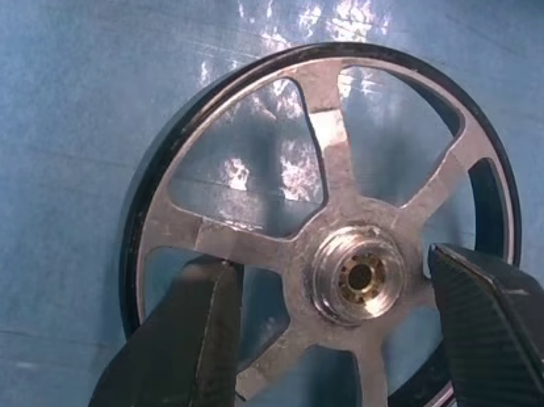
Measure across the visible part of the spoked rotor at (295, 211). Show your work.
Real size ≈ 8.6 cm
Endpoints: (199, 97), (452, 397)
Size in pixels = √((452 − 199)² + (397 − 97)²) = 392 px
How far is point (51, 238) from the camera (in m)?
0.113
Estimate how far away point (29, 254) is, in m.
0.112
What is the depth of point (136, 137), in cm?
11.7
